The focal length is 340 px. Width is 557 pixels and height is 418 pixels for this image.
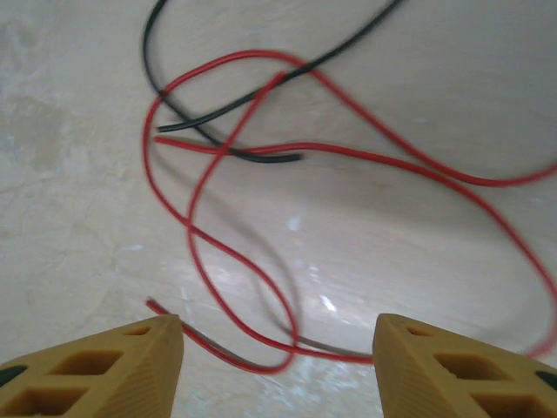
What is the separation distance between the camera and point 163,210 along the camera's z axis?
190mm

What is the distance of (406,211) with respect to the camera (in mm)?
156

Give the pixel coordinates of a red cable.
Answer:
(253, 271)

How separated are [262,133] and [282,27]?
5.0cm

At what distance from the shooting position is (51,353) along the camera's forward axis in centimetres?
7.0

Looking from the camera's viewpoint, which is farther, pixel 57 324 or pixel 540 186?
pixel 57 324

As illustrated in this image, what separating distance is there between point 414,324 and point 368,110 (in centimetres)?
10.1

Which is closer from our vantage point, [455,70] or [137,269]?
[455,70]

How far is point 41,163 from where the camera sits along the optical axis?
208 millimetres

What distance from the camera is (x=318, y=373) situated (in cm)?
17.9

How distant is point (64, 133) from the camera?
20.0cm

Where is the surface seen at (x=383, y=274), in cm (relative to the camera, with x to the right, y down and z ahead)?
(5.1, 3.2, 16.3)

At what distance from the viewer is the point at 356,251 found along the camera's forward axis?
165 millimetres

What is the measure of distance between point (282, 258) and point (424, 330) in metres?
0.10

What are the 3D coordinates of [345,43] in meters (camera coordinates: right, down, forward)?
(0.030, -0.072, 0.151)

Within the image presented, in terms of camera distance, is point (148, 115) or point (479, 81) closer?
point (479, 81)

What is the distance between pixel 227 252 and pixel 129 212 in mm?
64

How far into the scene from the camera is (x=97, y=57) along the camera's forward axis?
0.615ft
